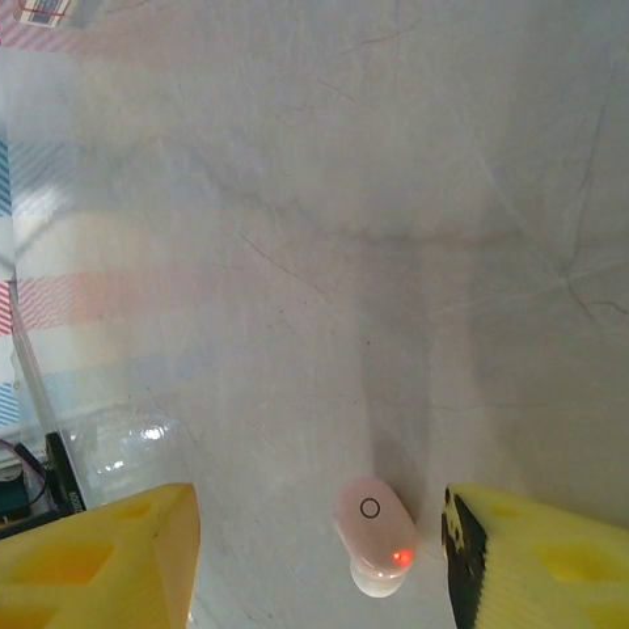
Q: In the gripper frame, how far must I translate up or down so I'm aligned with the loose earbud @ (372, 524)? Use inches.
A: 0.6 in down in the wrist view.
